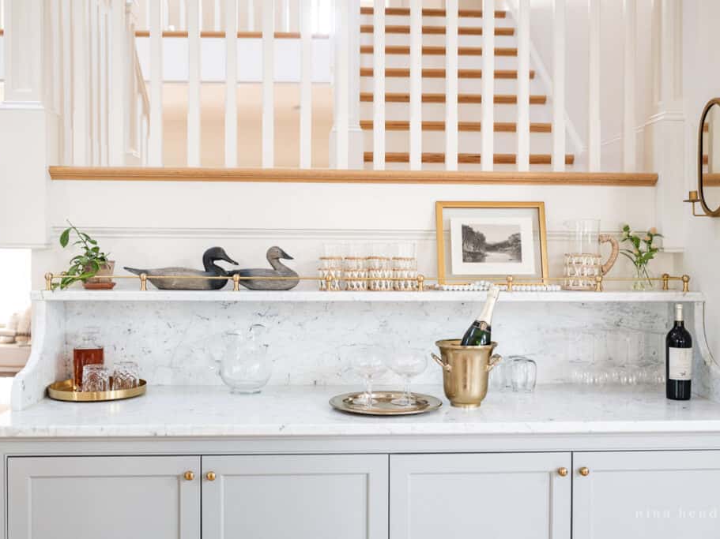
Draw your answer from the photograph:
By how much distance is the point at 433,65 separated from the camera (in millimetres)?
5296

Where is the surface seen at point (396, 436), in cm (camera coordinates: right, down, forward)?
(11, 51, 221)

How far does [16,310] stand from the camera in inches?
332

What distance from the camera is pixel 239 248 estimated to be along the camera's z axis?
2.75m

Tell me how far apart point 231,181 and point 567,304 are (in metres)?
1.38

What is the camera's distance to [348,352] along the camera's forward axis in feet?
9.14

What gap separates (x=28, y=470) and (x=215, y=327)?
82cm

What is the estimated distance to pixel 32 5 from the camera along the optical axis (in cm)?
257

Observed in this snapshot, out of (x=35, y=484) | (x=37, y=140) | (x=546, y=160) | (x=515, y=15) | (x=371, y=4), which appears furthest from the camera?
(x=371, y=4)

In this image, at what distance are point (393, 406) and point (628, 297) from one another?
92cm

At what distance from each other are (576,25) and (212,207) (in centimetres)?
247

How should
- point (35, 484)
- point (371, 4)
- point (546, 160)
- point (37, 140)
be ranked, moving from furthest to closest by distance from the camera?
point (371, 4) > point (546, 160) > point (37, 140) > point (35, 484)

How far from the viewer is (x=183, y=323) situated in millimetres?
2754

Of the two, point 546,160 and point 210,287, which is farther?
point 546,160

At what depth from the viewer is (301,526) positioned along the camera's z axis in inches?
87.1

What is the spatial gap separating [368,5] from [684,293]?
479cm

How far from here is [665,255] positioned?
2.84 meters

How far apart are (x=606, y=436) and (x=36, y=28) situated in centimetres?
236

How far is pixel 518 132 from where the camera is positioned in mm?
2873

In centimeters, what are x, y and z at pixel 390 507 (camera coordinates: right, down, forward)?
(9, 72, 222)

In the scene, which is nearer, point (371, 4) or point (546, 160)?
point (546, 160)

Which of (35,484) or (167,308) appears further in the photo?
(167,308)

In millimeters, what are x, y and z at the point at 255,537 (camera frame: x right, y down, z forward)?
(-316, 811, 2212)
